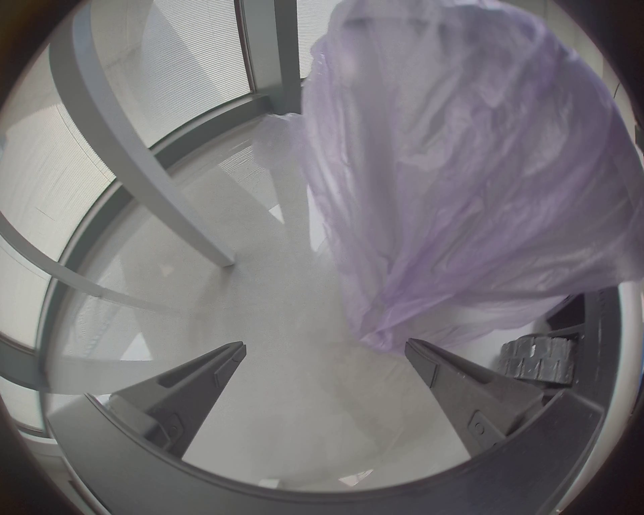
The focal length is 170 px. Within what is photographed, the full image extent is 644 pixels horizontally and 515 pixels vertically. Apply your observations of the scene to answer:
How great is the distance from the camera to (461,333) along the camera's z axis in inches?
7.54

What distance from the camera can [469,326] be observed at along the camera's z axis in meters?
0.198
